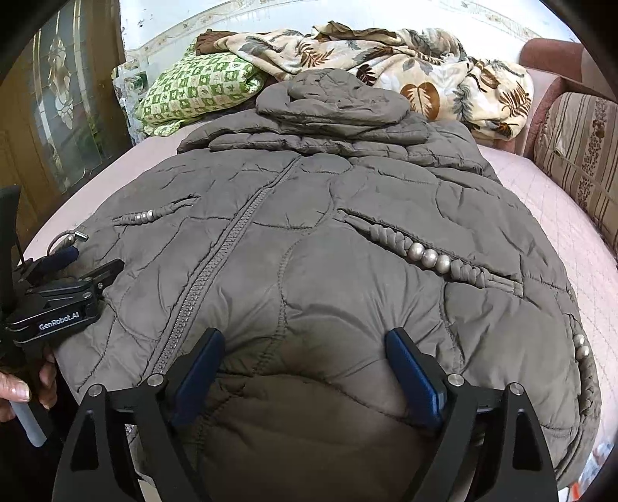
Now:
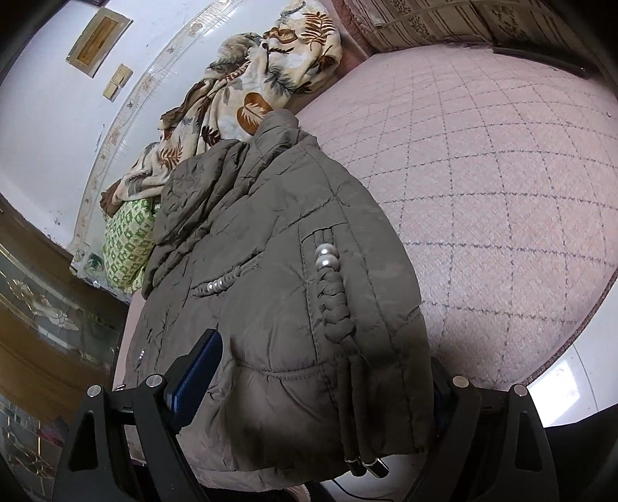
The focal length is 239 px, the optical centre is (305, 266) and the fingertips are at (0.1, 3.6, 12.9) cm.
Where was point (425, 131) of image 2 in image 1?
[585, 288]
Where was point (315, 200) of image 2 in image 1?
[561, 279]
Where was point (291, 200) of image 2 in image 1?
[537, 255]
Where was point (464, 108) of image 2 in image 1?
[603, 297]
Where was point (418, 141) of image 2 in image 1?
[582, 292]
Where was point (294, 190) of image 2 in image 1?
[543, 248]
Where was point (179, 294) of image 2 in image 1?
[300, 194]
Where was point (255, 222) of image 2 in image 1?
[486, 229]
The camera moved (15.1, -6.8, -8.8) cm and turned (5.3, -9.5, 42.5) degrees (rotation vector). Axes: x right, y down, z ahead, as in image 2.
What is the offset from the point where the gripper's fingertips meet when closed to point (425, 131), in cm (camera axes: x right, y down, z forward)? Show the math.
Same point in image 1: (585, 288)
Lens distortion: too large to triangulate
Depth ≈ 16.0 cm
Right of the camera ≈ 10.2 cm
Down from the camera ≈ -11.6 cm
Offset = (right, down, depth) − fingertips = (10.2, -11.6, 16.0) − (0.1, 3.6, 12.9) = (10.1, -15.2, 3.1) cm
Is that point where the fingertips would close? no
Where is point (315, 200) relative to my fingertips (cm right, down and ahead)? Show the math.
Same point in image 1: (561, 279)
Lens distortion: too large to triangulate
Depth ≈ 16.5 cm
Right of the camera = (x − centre x) × depth ÷ focal length = (315 − 305) × 16.5 ÷ 239 = 0.7 cm
Down from the camera = (y − centre y) × depth ÷ focal length = (200 − 266) × 16.5 ÷ 239 = -4.6 cm
Offset = (right, down, depth) − fingertips = (0.7, -4.6, 16.5) − (0.1, 3.6, 12.9) = (0.6, -8.2, 3.6) cm
Is that point where the fingertips would close? no
